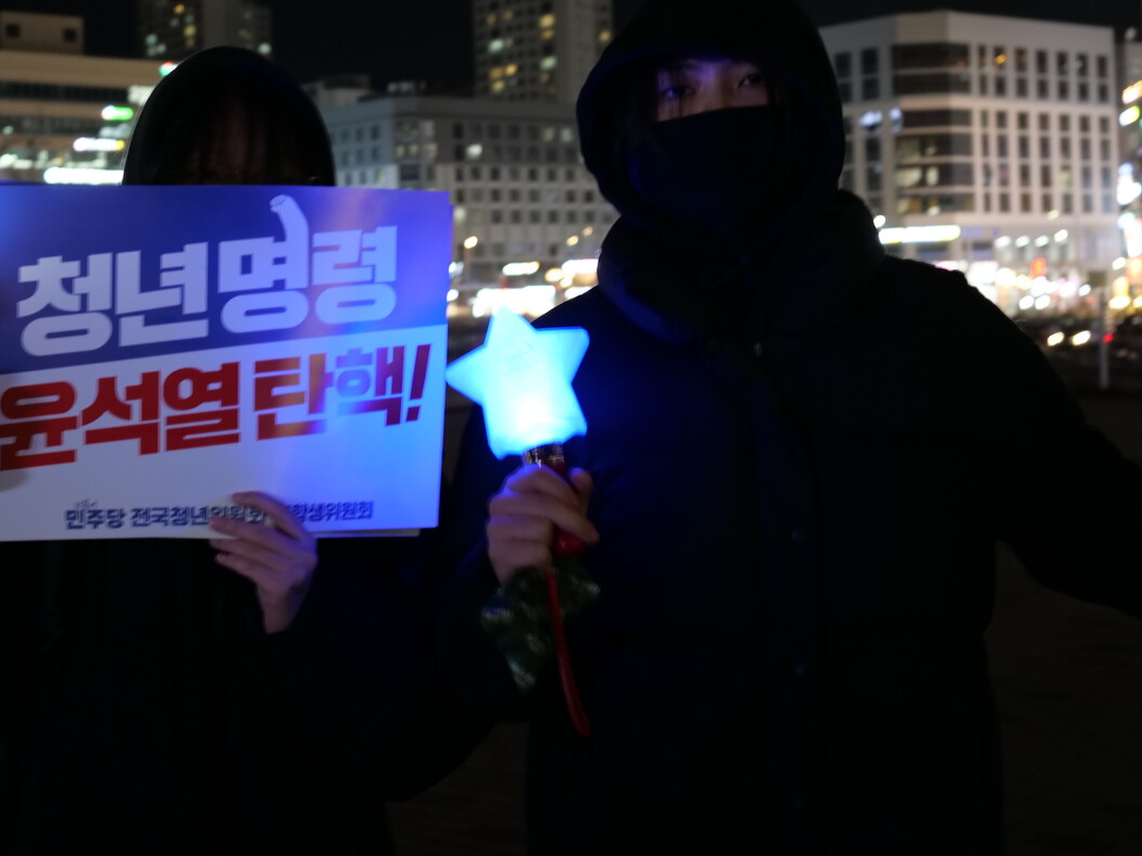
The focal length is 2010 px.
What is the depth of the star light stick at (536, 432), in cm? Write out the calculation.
Edges: (512, 309), (528, 689)
Physical size: about 28.4 cm
Size in pixels = sqrt((528 - 512)^2 + (689 - 309)^2) = 380 px
Distance from the camera = focal length * physical size / size in pixels = 2010 * 28.4 / 380 = 150.2 cm
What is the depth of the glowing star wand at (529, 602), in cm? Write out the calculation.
Edges: (508, 308), (524, 691)
Physical size: about 28.6 cm
Size in pixels = sqrt((524 - 508)^2 + (691 - 308)^2) = 383 px
Distance from the camera = focal length * physical size / size in pixels = 2010 * 28.6 / 383 = 150.1 cm
